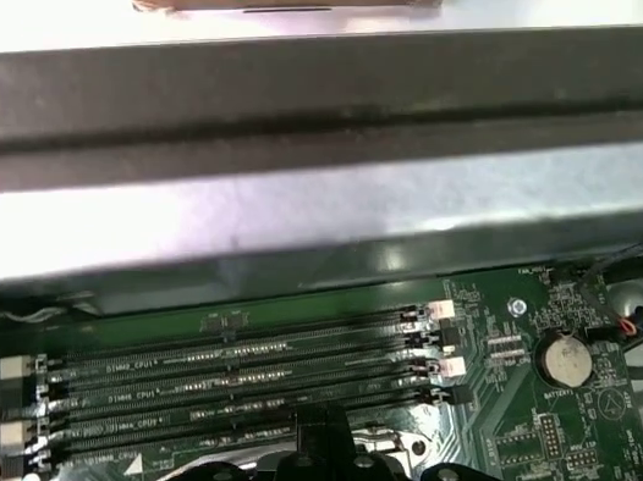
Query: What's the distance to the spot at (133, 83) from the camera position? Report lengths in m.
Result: The spot at (133, 83) sits about 0.038 m away.
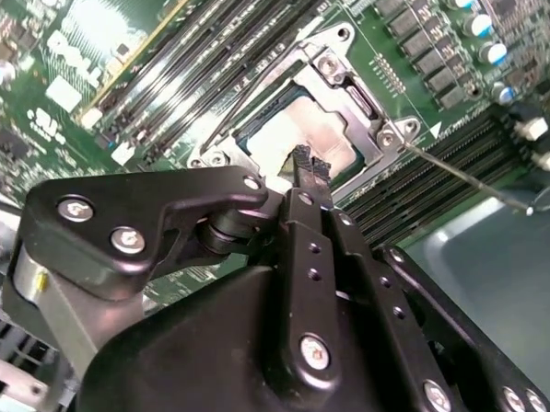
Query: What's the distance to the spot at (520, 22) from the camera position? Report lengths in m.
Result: The spot at (520, 22) sits about 0.154 m away.
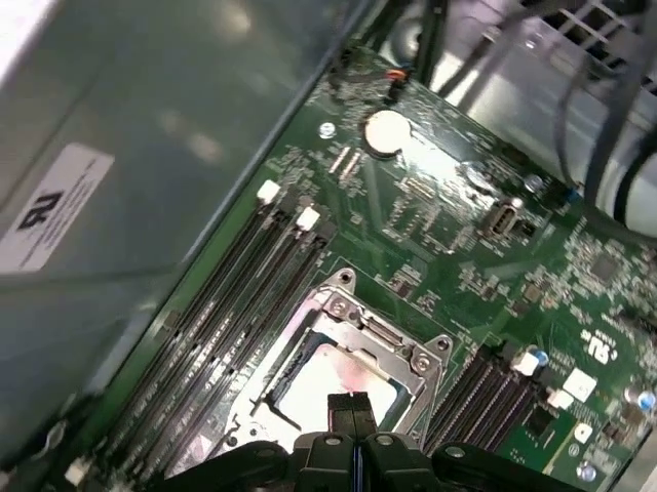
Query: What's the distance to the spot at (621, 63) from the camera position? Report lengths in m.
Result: The spot at (621, 63) sits about 0.193 m away.
